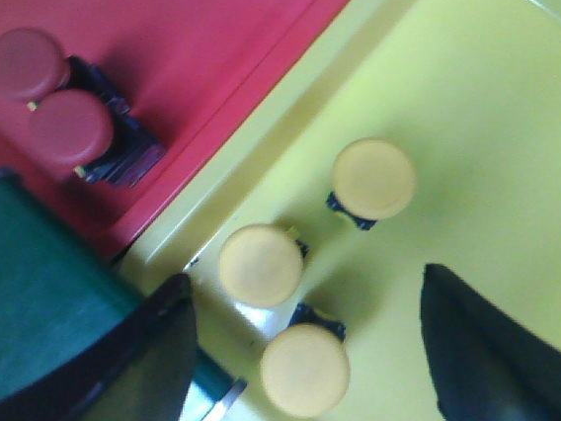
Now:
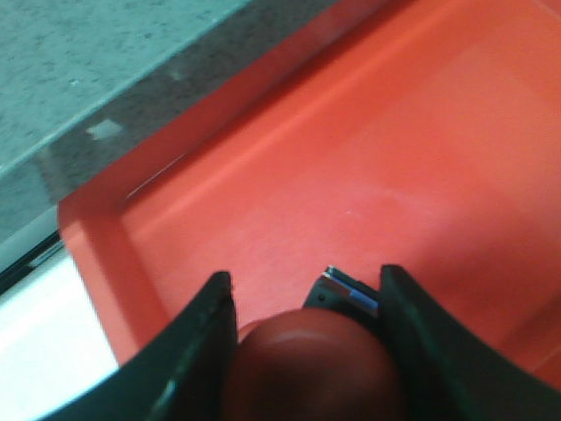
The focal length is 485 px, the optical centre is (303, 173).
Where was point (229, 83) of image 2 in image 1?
out of view
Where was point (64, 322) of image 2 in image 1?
out of view
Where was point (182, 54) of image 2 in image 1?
out of view
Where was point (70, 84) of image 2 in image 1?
out of view
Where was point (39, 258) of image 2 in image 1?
out of view
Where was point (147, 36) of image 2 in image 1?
out of view
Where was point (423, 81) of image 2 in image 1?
out of view
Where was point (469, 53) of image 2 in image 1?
out of view
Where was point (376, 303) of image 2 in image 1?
on the gripper
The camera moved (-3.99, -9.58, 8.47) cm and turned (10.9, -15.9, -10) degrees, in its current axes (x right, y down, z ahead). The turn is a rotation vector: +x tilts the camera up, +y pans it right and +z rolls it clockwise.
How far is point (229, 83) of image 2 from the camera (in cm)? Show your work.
Match in image 1: out of view, so can't triangulate
Depth by eye ~ 27.3 cm
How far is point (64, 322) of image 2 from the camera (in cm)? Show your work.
Match in image 1: out of view, so can't triangulate
Depth by eye ~ 29.7 cm
